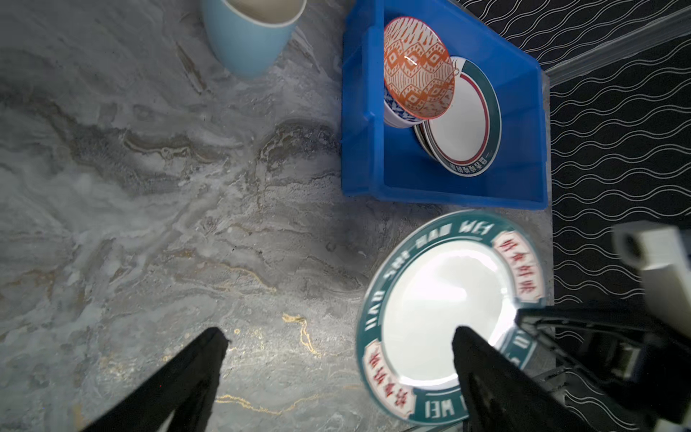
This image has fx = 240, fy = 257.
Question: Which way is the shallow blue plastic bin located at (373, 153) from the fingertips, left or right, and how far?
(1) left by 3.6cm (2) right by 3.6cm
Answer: 2

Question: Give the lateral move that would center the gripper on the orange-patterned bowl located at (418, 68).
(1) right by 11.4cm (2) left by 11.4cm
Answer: 1

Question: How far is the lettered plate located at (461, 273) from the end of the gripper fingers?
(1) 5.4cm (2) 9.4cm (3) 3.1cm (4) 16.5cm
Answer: 4

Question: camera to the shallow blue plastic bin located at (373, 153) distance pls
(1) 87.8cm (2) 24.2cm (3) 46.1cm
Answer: 2

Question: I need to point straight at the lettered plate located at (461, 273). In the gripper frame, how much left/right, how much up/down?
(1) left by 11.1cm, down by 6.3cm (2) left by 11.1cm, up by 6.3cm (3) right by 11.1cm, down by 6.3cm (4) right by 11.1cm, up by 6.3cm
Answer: 3

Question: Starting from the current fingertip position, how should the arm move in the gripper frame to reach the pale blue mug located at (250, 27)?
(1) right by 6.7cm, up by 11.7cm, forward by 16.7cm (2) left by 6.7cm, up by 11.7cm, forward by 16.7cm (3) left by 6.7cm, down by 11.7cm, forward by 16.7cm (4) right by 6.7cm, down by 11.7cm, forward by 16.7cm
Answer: 2

